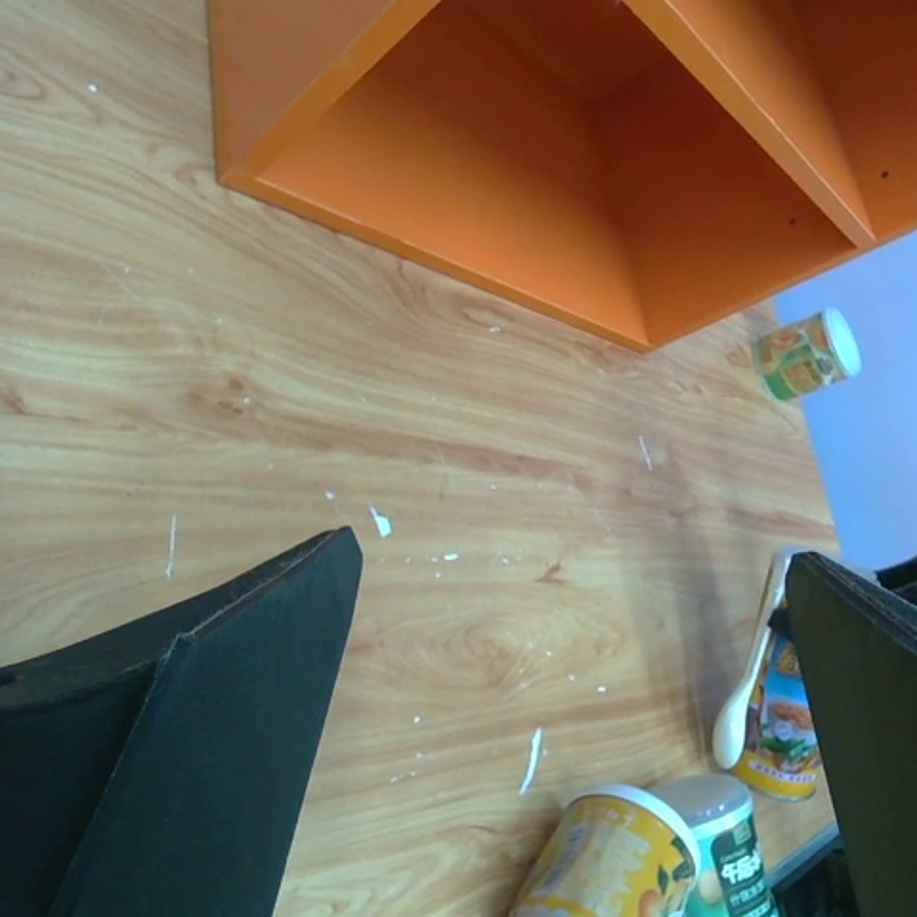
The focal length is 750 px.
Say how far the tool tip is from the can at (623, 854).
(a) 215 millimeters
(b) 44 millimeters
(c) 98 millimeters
a
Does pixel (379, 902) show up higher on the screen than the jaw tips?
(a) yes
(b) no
b
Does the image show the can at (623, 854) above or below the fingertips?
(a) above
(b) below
b
